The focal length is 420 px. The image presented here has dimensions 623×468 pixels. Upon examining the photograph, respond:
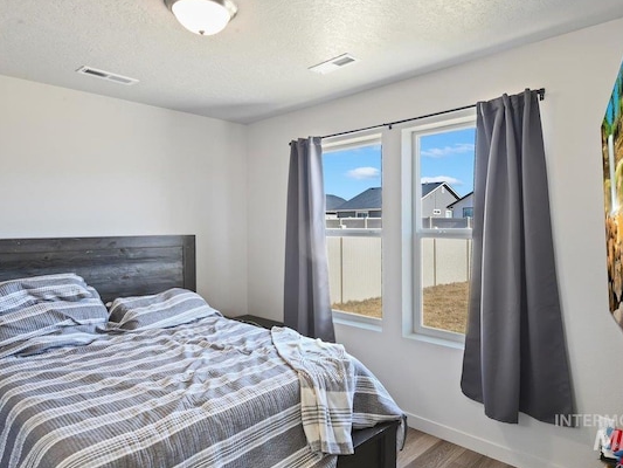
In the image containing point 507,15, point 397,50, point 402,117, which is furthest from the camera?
point 402,117

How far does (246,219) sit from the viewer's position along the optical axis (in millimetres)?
4216

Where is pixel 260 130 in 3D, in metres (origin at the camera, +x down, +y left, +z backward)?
(-1.01, 0.50, -4.07)

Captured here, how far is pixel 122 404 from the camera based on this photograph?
170 centimetres

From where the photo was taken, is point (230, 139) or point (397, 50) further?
point (230, 139)

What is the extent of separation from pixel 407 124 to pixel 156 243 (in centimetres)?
225

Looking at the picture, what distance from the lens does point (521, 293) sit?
2279 mm

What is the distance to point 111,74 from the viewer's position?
282 centimetres

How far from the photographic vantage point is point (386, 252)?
304cm

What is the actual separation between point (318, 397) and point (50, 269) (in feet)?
7.36

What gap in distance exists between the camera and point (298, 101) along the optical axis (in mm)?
3414

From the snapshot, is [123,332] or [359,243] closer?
[123,332]

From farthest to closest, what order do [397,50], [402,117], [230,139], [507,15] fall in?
[230,139], [402,117], [397,50], [507,15]

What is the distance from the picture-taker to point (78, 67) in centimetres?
270

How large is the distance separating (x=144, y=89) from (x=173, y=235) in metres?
1.21

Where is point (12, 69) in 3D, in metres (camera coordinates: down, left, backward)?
(-1.06, 1.93, -2.75)

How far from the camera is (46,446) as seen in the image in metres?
1.44

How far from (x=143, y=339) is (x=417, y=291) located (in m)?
1.87

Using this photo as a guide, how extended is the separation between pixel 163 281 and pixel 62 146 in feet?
4.16

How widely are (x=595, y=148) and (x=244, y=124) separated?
3066 mm

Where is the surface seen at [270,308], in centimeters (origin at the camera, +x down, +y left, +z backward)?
(71, 39, -397)

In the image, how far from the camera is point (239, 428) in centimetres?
170

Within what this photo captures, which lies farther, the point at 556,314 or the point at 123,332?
the point at 123,332
